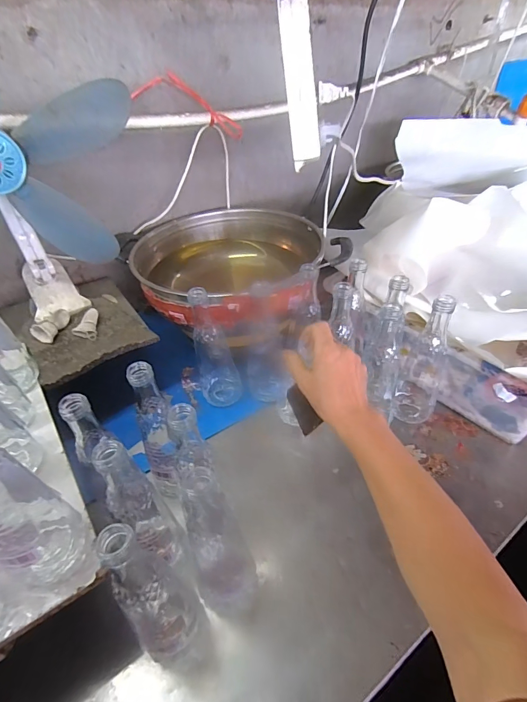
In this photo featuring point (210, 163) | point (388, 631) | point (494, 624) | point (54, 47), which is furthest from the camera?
point (210, 163)

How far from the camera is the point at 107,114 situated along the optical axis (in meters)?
0.533

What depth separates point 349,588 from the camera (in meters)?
0.420

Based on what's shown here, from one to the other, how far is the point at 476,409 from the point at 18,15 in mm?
841

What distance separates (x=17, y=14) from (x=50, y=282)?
0.351 m

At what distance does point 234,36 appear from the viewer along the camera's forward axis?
670 millimetres

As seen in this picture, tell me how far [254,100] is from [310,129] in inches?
13.49

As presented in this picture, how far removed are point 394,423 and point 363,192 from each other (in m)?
0.580

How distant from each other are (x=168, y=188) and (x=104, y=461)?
584mm

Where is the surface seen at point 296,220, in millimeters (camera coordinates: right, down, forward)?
(64, -251, 727)

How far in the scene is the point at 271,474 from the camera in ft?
1.785

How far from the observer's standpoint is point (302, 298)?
1.987ft

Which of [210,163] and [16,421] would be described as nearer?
[16,421]

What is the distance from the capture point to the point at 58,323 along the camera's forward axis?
23.09 inches

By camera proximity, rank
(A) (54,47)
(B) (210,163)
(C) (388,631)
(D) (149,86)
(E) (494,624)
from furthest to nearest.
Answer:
1. (B) (210,163)
2. (D) (149,86)
3. (A) (54,47)
4. (C) (388,631)
5. (E) (494,624)

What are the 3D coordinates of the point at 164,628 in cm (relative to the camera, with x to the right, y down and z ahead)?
(-8.8, 24.6, 32.8)

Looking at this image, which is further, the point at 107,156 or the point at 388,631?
the point at 107,156

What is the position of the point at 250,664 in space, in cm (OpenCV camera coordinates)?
(-1.3, 31.8, 37.3)

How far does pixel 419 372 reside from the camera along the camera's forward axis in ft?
1.918

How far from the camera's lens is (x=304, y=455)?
22.01 inches

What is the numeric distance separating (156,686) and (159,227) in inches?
27.59

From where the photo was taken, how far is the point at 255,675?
0.367m

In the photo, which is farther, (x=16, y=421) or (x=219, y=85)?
(x=219, y=85)
